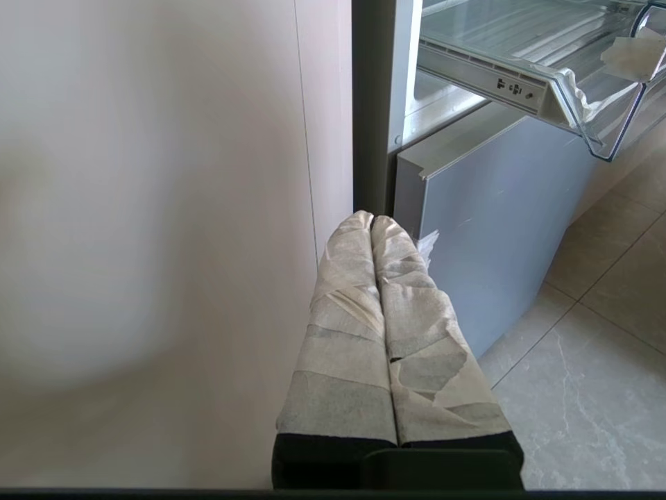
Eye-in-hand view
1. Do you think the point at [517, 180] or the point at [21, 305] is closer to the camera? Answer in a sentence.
Pretty sure it's the point at [21, 305].
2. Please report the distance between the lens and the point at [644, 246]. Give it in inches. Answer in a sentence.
It's 58.1 inches away.
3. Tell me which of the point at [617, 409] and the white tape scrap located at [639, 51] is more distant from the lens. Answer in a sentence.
The point at [617, 409] is farther.
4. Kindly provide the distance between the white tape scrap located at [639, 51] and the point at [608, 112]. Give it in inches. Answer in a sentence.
They're about 3.9 inches apart.
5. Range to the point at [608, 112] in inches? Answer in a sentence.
I'd estimate 18.3 inches.
